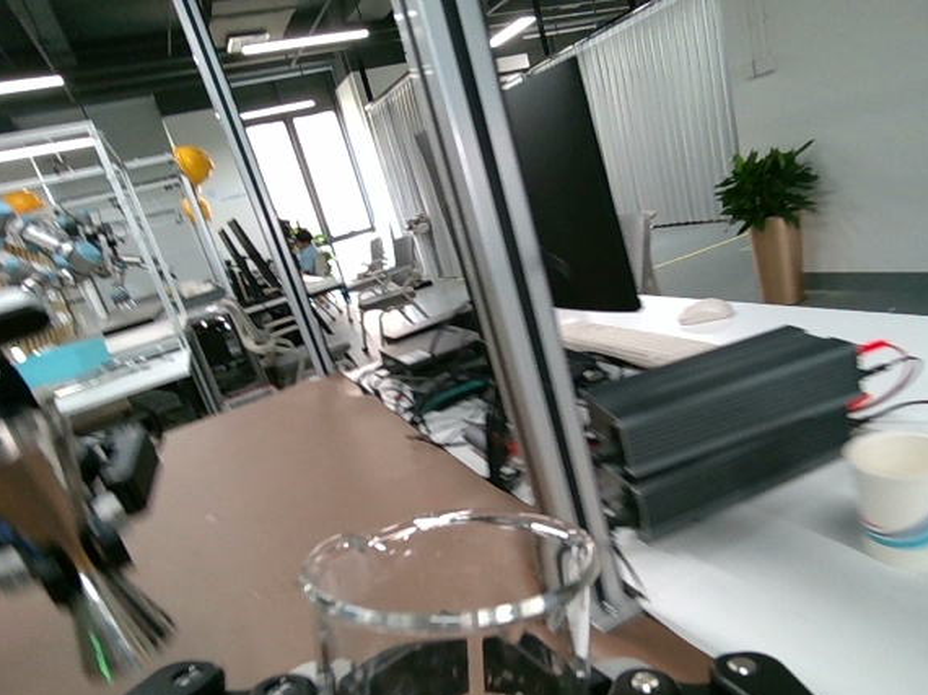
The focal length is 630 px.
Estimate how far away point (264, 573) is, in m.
0.694
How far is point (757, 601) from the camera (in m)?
0.480
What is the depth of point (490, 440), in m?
0.786
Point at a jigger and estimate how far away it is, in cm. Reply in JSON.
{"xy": [35, 492], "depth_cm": 35.7}
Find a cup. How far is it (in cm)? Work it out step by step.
Position in the image: (455, 617)
Edges: (321, 646), (588, 646)
Apparent size = 588 - 321 = 267 px
Real size ~ 4.8 cm
Distance = focal length * real size / apparent size = 630 * 4.8 / 267 = 11.3 cm
